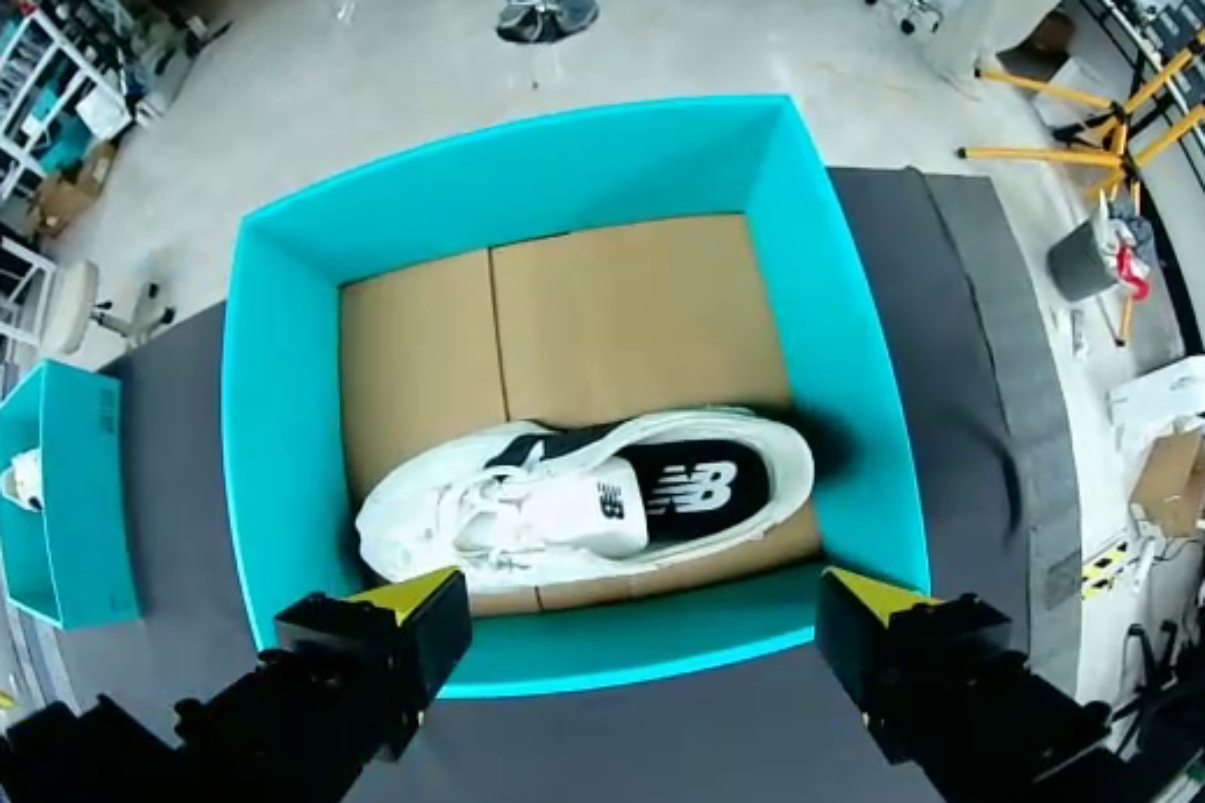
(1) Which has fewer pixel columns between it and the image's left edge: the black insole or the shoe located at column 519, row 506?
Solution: the shoe
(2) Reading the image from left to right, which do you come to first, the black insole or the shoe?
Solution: the shoe
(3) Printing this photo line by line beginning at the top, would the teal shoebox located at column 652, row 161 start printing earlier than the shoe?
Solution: yes
